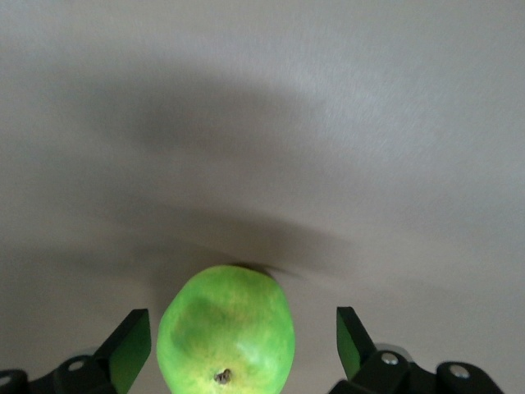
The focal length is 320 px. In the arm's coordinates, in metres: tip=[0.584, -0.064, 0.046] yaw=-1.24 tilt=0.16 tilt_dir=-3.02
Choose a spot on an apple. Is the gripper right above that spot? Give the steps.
Apple: pixel (225, 332)
Going straight down, the gripper lands at: (243, 313)
Gap right in the image ≈ -0.008 m
Gap up in the image ≈ -0.002 m
Image right, in the arm's axes = (cos(yaw), sin(yaw)) = (cos(-1.24), sin(-1.24)) = (0.325, -0.946)
Image up, in the arm's axes = (-sin(yaw), cos(yaw)) = (0.946, 0.325)
Move = gap right × image right + gap up × image up = -0.008 × (0.325, -0.946) + (-0.002) × (0.946, 0.325) = (-0.004, 0.007) m
New position = tip + move = (0.584, -0.064) + (-0.004, 0.007) = (0.580, -0.057) m
Length of the move = √((-0.004)² + 0.007²) = 0.008 m
Lined up (within 0.02 m)? 0.008 < 0.02, so yes
